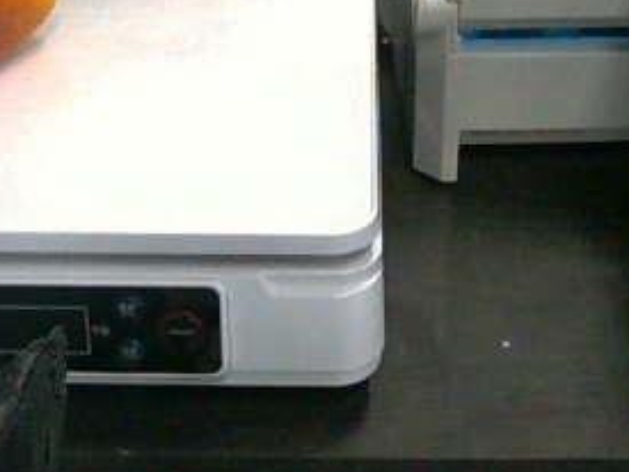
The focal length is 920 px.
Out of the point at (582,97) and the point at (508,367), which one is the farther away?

the point at (582,97)

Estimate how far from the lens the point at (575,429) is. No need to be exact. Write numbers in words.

thirty-nine centimetres

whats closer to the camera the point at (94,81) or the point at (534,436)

the point at (534,436)

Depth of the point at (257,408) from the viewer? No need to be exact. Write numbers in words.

forty centimetres

